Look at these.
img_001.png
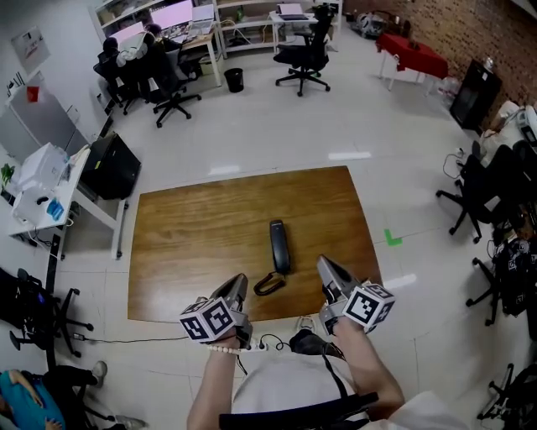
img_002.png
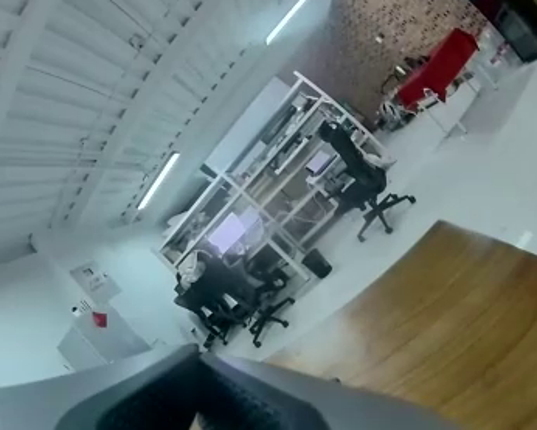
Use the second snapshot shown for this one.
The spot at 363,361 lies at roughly 1.1 ft from the camera.
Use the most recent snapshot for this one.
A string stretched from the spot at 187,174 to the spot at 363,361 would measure 12.4 ft.
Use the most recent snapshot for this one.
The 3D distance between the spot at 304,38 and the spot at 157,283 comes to 14.9 ft.
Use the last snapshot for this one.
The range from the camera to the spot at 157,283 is 9.6 ft.
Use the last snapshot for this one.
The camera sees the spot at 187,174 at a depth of 12.1 ft.
